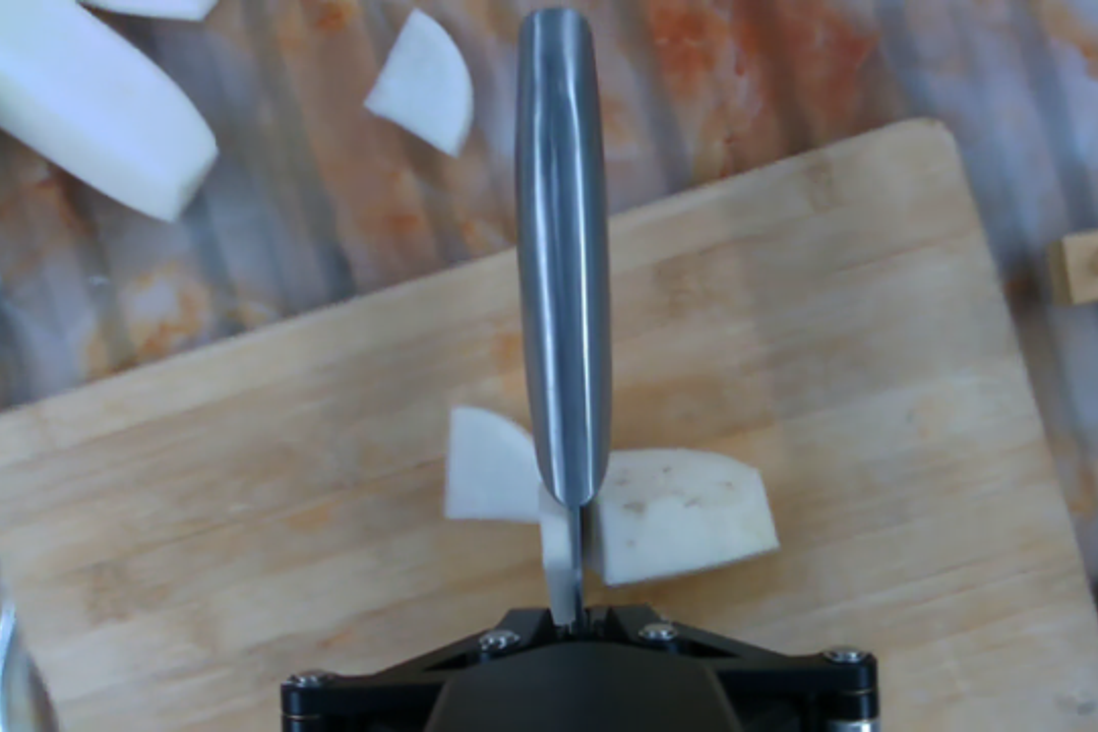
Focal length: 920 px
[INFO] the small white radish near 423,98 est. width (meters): 0.032
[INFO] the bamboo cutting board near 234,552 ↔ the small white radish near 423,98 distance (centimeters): 16.1
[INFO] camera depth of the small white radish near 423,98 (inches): 12.0
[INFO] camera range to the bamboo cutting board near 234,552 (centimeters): 30.1
